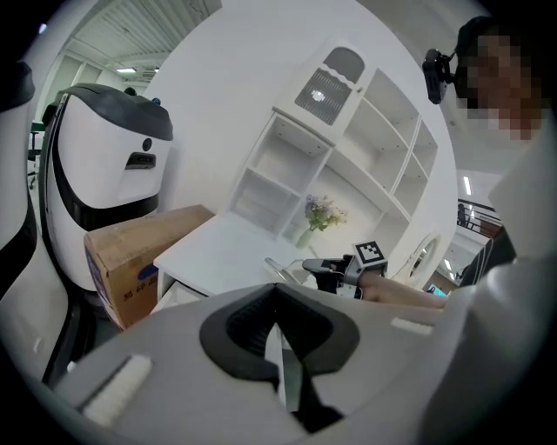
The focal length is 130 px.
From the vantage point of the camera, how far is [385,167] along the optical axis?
626 mm

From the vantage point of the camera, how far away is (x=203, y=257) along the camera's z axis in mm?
297

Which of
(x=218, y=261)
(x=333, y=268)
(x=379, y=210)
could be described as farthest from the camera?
(x=379, y=210)

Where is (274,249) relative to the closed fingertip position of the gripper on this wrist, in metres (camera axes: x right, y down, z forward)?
(-0.011, 0.071, 0.449)

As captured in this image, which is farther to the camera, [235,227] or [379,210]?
[379,210]

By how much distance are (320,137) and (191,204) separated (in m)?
0.83

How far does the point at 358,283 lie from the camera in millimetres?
225

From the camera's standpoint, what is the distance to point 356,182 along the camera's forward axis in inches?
27.54

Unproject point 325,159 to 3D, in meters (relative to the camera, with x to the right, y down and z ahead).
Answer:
(0.212, -0.256, 0.501)

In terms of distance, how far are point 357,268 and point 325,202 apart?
0.45m

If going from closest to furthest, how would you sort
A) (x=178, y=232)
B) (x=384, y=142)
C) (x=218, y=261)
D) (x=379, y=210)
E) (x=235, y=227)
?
1. (x=218, y=261)
2. (x=178, y=232)
3. (x=235, y=227)
4. (x=384, y=142)
5. (x=379, y=210)

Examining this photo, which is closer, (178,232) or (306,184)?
(178,232)

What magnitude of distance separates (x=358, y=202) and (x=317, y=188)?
32.3 centimetres

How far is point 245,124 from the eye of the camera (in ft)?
2.15

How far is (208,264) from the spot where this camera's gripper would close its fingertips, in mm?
249

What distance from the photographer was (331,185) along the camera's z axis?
0.77m

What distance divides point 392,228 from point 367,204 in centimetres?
24.2

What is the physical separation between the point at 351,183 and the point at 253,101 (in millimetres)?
797

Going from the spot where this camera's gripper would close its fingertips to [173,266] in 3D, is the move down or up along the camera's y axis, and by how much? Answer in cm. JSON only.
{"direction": "down", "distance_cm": 4.1}

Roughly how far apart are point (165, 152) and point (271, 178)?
0.54 metres

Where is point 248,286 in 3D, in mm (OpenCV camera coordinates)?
(-65, 161, 296)

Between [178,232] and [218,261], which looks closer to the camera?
[218,261]

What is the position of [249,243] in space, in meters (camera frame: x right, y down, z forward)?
(-0.098, 0.089, 0.486)

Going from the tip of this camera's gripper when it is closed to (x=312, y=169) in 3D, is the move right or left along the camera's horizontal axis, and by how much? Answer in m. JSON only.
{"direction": "right", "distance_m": 0.172}

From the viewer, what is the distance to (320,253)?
0.84m

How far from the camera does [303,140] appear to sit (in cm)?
55.2

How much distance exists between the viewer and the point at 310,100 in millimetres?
414
